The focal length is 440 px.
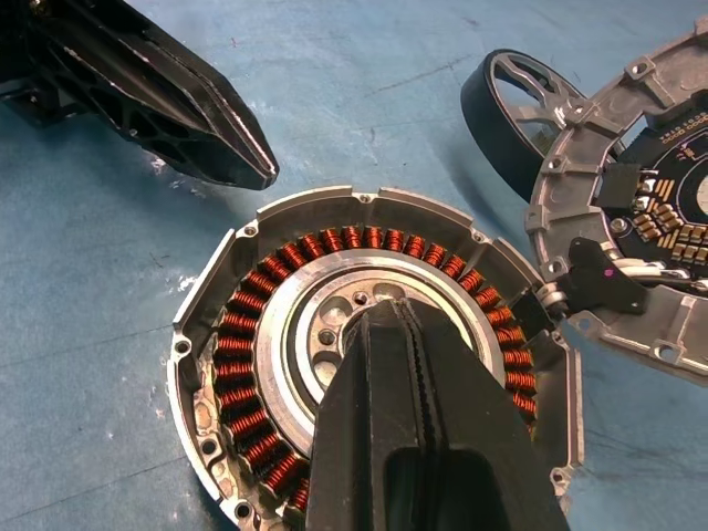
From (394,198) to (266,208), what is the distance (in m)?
0.038

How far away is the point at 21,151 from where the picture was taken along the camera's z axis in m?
0.157

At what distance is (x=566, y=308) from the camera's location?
0.377 feet

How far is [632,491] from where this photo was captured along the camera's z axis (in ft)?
0.415

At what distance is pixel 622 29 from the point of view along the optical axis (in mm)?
293

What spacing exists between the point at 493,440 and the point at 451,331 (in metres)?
0.025

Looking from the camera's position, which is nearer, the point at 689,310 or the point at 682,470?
the point at 689,310

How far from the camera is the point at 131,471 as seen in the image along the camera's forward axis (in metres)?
0.108

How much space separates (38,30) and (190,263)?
0.076 metres

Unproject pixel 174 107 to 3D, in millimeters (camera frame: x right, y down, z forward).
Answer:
(-48, -43, 121)

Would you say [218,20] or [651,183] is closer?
[651,183]

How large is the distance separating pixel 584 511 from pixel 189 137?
0.153m

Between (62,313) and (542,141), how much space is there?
0.175m

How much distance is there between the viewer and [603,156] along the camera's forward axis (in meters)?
0.123

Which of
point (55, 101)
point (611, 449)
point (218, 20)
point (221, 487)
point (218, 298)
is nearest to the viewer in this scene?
point (221, 487)

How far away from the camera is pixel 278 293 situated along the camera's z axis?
0.368 feet

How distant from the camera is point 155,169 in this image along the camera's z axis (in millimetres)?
162

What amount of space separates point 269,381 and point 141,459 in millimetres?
43

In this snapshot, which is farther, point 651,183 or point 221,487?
point 651,183

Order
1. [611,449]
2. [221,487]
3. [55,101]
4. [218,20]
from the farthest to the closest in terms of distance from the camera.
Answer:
[218,20]
[55,101]
[611,449]
[221,487]

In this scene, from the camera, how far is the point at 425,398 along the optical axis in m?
0.066

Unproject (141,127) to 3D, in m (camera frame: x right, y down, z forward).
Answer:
(-0.062, -0.041, 0.131)

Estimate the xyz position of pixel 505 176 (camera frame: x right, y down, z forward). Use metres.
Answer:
(0.058, -0.033, 0.161)
